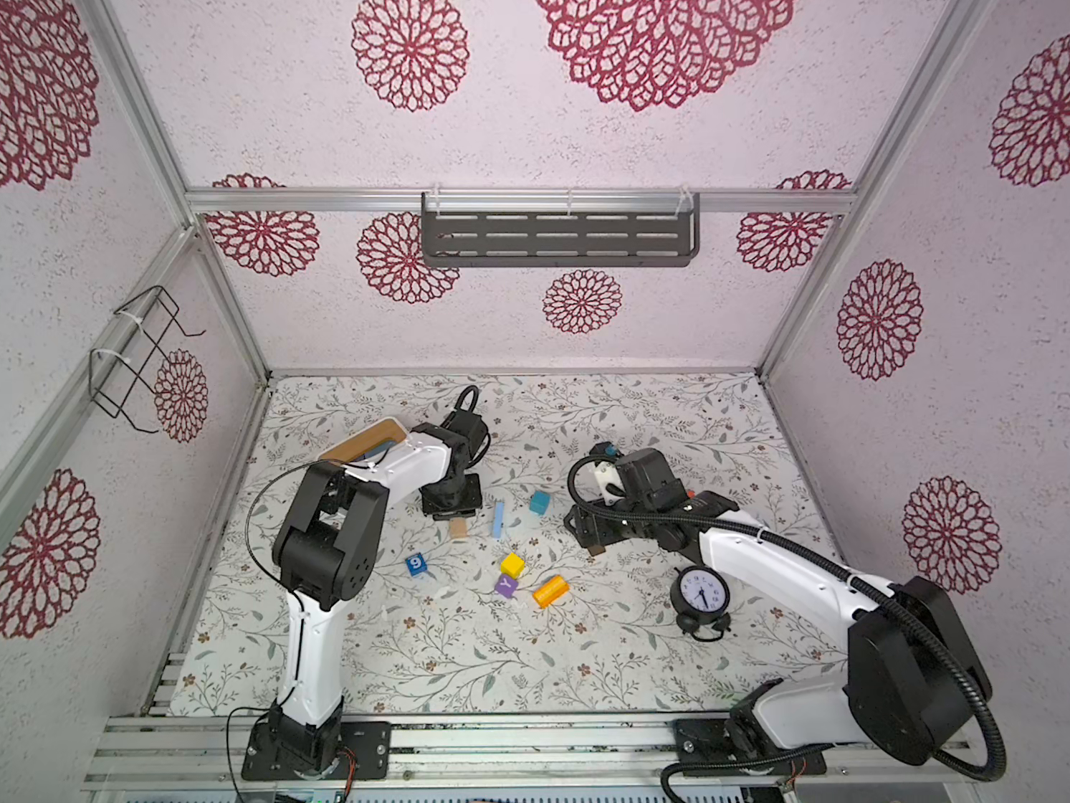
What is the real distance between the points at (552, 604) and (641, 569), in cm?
17.2
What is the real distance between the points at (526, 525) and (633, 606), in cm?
23.1
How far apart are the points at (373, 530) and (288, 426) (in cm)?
67.4
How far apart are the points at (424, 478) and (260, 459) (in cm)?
55.6
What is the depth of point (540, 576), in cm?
92.7
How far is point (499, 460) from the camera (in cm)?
108.7
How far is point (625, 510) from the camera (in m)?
0.750
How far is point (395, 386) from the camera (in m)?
1.216
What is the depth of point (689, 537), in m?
0.616
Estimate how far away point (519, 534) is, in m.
0.979
